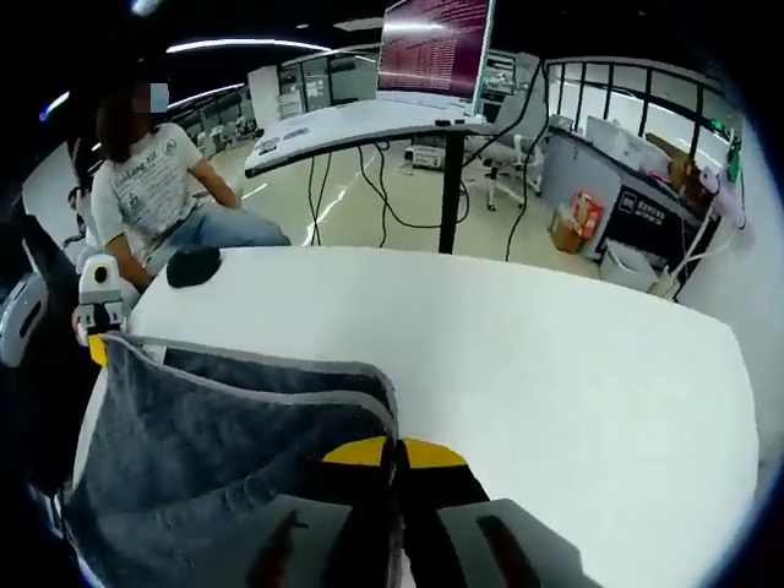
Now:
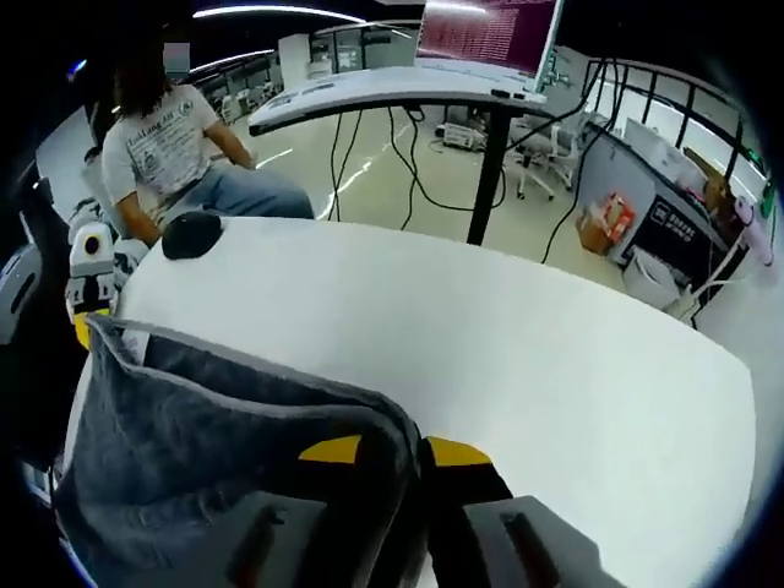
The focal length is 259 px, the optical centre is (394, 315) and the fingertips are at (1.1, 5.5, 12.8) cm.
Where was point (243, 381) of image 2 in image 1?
[253, 376]
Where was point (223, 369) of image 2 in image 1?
[234, 368]
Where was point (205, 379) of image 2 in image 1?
[220, 377]
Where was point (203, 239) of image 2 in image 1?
[205, 268]
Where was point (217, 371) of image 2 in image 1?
[229, 370]
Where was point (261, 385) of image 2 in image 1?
[269, 376]
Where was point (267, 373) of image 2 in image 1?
[272, 365]
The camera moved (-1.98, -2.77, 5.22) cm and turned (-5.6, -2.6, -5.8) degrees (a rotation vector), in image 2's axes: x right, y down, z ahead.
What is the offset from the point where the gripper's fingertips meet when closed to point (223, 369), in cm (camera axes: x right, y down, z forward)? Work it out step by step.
In image 1: (234, 368)
Lens distortion: too large to triangulate
Estimated depth ≈ 14.2 cm
Right of the camera ≈ -11.3 cm
Down from the camera ≈ 3.5 cm
Offset = (right, down, depth) − fingertips = (-11.3, 3.5, 14.2) − (1.1, 5.5, 12.8) = (-12.4, -2.0, 1.4) cm
Between the fingers? no
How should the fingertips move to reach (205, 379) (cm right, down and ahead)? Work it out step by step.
In image 1: (220, 377)
Lens distortion: too large to triangulate
Estimated depth ≈ 13.7 cm
Right of the camera ≈ -12.8 cm
Down from the camera ≈ 4.3 cm
Offset = (right, down, depth) − fingertips = (-12.8, 4.3, 13.7) − (1.1, 5.5, 12.8) = (-13.9, -1.2, 0.9) cm
Between the fingers? no
